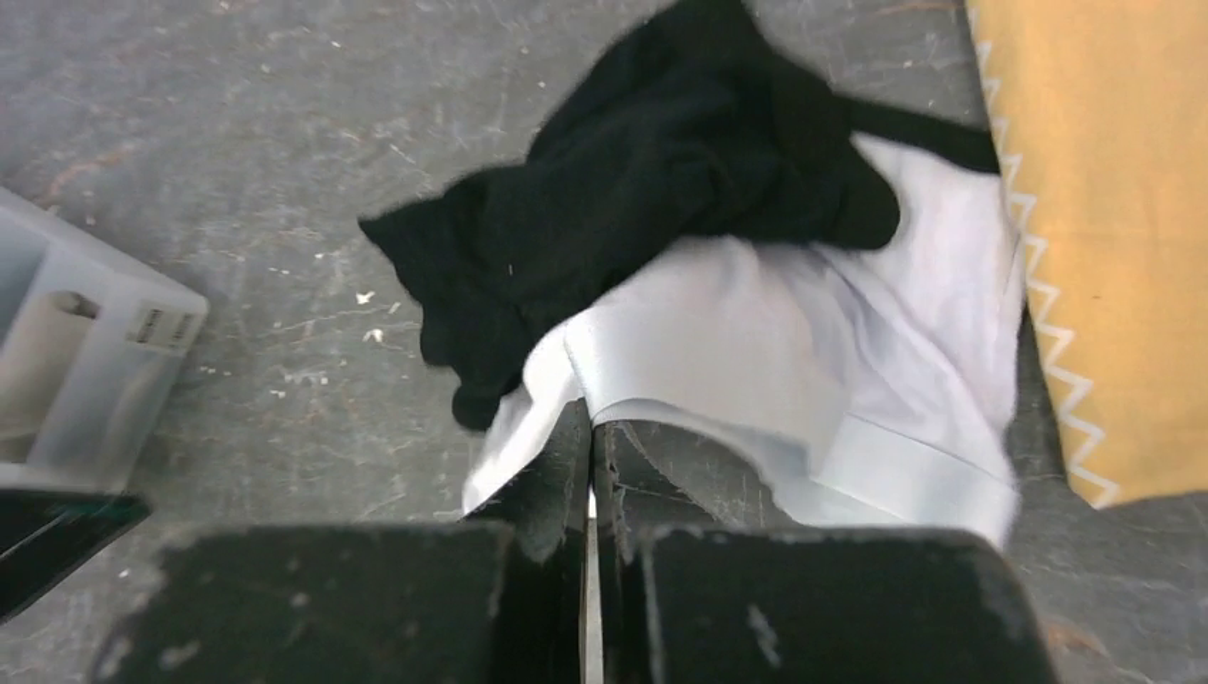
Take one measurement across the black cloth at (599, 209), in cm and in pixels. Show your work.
Physical size ≈ 20.4 cm
Endpoints: (414, 298), (836, 97)
Size in the image = sqrt((836 - 414)^2 + (298 - 97)^2) = 467 px
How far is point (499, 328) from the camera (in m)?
0.266
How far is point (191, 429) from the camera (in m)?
0.375
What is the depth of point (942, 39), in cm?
27.0
